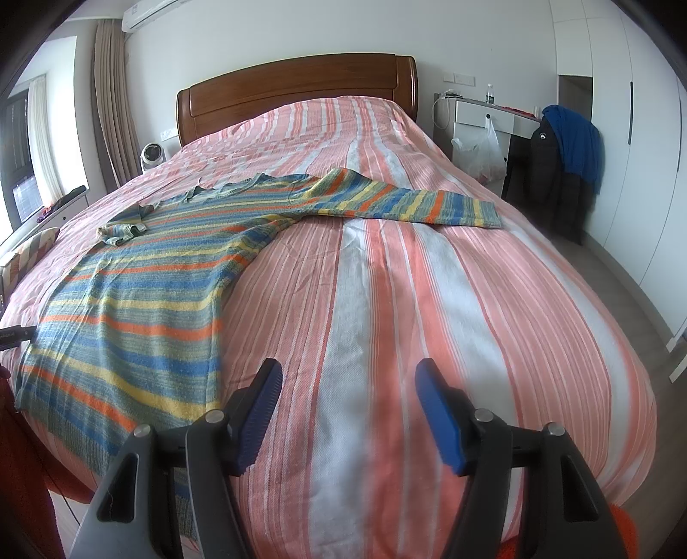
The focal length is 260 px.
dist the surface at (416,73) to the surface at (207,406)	199.1 cm
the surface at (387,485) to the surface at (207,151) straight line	161.6 cm
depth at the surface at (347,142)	81.4 cm
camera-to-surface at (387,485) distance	9.3 cm
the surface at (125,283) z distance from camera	20.8 cm
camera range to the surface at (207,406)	12.0 cm
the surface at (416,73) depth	126.3 cm
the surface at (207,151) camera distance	117.9 cm
